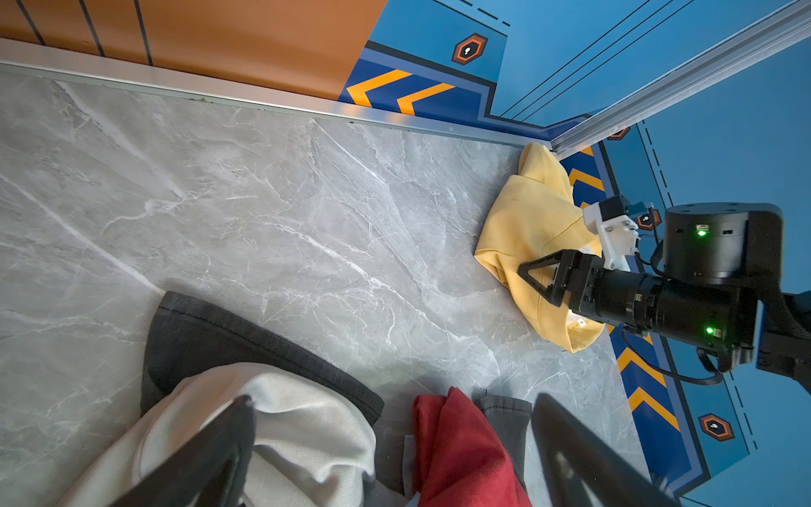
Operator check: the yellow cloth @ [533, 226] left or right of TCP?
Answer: right
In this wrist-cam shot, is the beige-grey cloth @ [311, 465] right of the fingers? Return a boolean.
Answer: false
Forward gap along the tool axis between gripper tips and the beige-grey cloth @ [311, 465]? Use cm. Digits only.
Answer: 5.0
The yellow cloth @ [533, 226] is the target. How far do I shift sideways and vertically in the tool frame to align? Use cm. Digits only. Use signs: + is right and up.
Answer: (21.6, -7.8)
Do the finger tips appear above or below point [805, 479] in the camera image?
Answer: above
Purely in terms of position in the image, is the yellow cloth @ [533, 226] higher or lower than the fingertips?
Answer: higher
